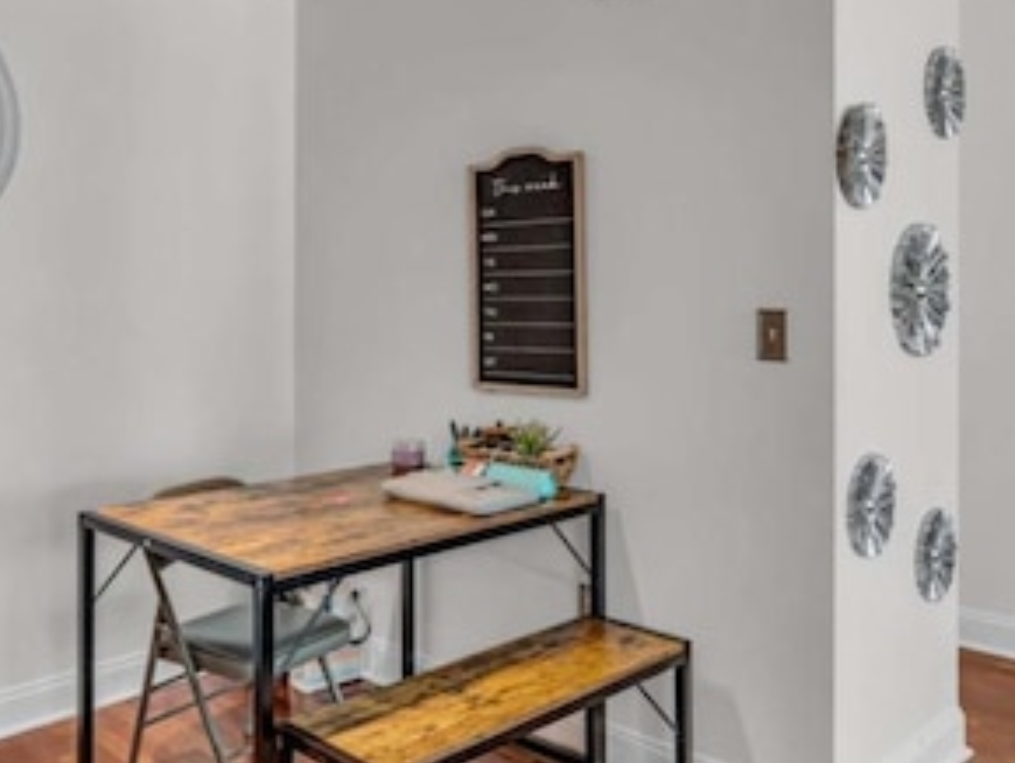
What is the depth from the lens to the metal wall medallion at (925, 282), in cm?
278.9
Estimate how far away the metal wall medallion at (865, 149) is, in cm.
252.5
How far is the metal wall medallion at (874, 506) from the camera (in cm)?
257.6
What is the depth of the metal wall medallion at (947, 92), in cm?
291.6
